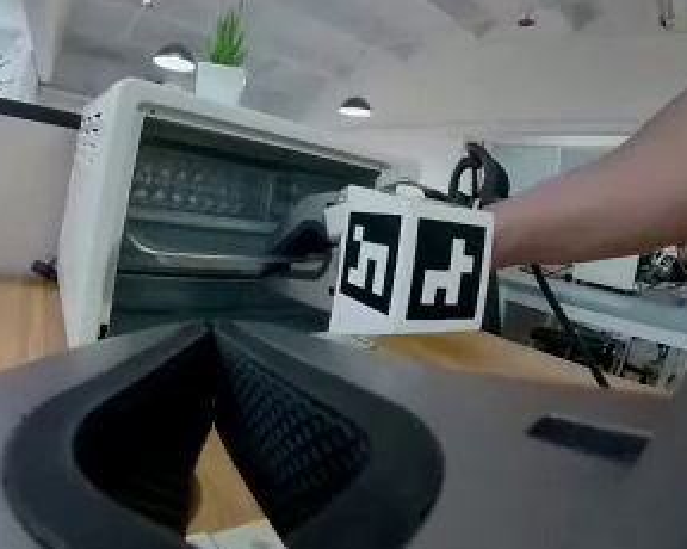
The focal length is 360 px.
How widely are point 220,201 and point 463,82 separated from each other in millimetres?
5688

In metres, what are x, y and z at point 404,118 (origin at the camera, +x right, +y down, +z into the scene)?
(1.113, -2.461, 5.775)

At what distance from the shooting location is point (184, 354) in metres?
0.096

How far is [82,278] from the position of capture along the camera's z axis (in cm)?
24.5

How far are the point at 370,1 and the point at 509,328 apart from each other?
172.06 inches

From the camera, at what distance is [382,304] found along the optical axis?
20.0 cm

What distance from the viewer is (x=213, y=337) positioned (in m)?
0.105

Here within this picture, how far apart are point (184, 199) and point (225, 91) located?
0.248 m

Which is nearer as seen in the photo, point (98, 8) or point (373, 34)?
point (98, 8)

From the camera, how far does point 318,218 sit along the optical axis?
0.951 ft

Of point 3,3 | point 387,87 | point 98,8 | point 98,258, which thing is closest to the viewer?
point 98,258

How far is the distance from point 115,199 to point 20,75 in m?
4.771

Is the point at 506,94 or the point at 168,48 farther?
the point at 506,94

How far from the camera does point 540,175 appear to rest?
17.844 feet

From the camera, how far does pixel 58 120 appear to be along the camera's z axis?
0.364 meters

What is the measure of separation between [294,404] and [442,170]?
6.050m

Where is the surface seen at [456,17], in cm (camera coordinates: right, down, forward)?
(187.3, -338.4, 445.2)

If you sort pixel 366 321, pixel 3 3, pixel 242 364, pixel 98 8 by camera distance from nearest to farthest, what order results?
pixel 242 364 < pixel 366 321 < pixel 3 3 < pixel 98 8

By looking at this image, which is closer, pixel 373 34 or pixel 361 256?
pixel 361 256

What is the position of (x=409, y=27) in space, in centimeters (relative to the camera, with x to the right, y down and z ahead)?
(119.9, -341.6, 462.7)

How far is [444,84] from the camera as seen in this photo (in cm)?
528.1

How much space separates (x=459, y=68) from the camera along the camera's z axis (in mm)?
5087

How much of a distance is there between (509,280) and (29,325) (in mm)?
1438
